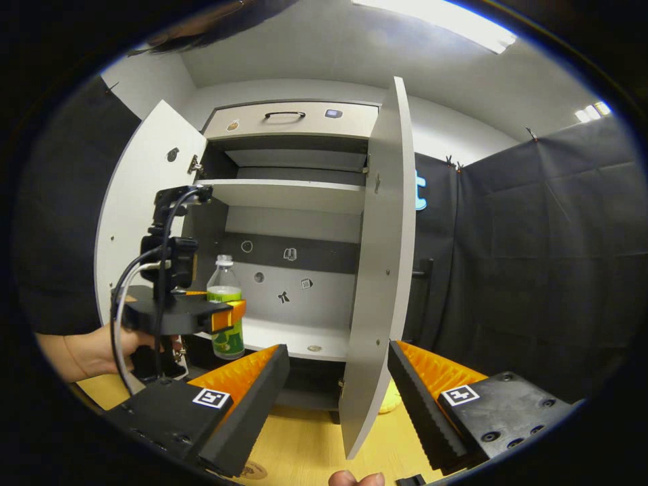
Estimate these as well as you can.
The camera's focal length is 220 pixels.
Seen from the camera, the spot at pixel (169, 147) lies at a depth of thirty-four centimetres.
Comparing how far the spot at pixel (321, 228) and the spot at pixel (345, 142) are from the camera, the farther is the spot at pixel (321, 228).
The spot at pixel (489, 348) sits sixty-six centimetres from the camera.
The estimated depth of the spot at pixel (323, 270) from the camera is seventy-four centimetres.
